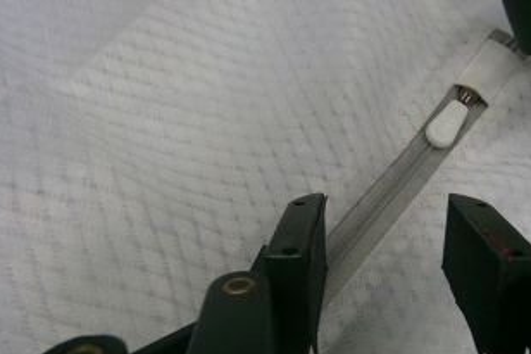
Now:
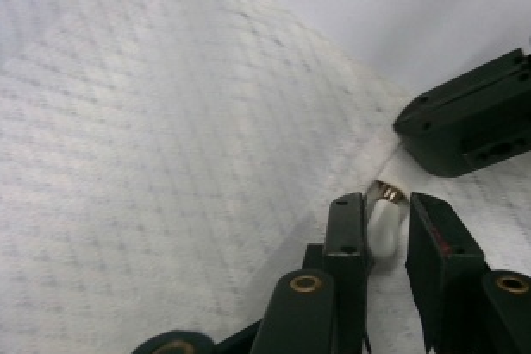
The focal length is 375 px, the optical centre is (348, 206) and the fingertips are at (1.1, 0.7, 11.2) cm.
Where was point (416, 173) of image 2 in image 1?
[498, 71]
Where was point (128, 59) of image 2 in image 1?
out of view
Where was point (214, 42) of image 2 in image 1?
out of view
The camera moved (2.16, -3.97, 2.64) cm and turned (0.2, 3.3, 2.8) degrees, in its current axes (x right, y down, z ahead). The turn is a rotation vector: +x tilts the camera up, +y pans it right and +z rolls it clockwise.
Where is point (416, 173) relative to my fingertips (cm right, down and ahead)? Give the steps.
Match in image 1: (498, 71)
Lens distortion: small
Without the rotation = (498, 71) rotated by (-0.2, -3.3, -2.8) degrees = (467, 69)
Disparity in y = 69 - 173 = -104 px
Pixels from centre = 69 - 206 = -137 px
Depth = (focal length * move down - pixels from centre * move ahead) / disparity = (375 * (-3.97) - (-137) * 2.64) / (-104) = (-1488.75 - (-361.68)) / (-104) = -1127.07 / (-104) = 10.8 cm
Right of the camera = (x - centre x) * depth / focal length = (416 - 348) * 10.8 / 375 = 2.0 cm
Down from the camera = (y - centre y) * depth / focal length = (173 - 206) * 10.8 / 375 = -1.0 cm
Offset = (right, down, depth) - fingertips = (2.0, -1.0, 10.8) - (1.1, 0.7, 11.2) = (0.9, -1.7, -0.4) cm
If I closed now, would that point be between the fingertips? maybe
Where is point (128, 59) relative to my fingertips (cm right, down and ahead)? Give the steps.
Match in image 1: out of view, so can't triangulate
Depth by eye: about 12.1 cm
Right of the camera = (x - centre x) * depth / focal length = (128 - 348) * 12.1 / 375 = -7.1 cm
Down from the camera = (y - centre y) * depth / focal length = (59 - 206) * 12.1 / 375 = -4.7 cm
Offset = (right, down, depth) - fingertips = (-7.1, -4.7, 12.1) - (1.1, 0.7, 11.2) = (-8.2, -5.4, 0.9) cm
If I closed now, would that point be between the fingertips? no
